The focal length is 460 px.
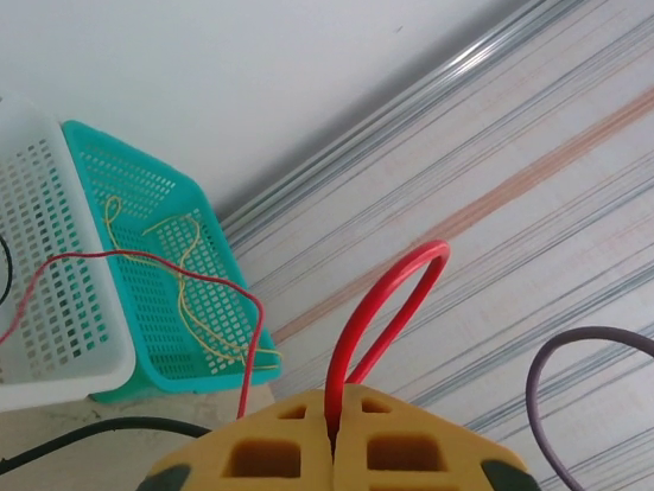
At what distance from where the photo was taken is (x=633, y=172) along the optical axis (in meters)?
0.723

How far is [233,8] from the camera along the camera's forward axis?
63.6 centimetres

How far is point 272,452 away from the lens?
2.86 inches

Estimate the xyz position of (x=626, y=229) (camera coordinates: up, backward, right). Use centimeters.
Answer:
(2.5, -71.1, 46.4)

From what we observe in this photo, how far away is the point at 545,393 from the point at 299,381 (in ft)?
1.362

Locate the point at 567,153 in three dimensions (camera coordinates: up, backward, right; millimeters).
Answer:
(154, -767, 403)

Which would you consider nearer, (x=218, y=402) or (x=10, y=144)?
(x=10, y=144)

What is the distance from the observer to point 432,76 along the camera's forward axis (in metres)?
0.875

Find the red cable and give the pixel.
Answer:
(386, 301)

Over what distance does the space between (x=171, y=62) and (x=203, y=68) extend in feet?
0.168

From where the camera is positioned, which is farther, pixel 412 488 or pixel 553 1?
pixel 553 1

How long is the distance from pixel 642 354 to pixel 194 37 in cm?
79.3

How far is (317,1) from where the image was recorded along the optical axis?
68.4 cm

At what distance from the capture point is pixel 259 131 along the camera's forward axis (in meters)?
0.872

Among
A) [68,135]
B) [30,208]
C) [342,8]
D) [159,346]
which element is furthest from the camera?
[342,8]

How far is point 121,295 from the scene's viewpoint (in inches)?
17.45

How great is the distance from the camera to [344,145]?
919 mm

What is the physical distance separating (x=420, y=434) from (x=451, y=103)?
34.38 inches
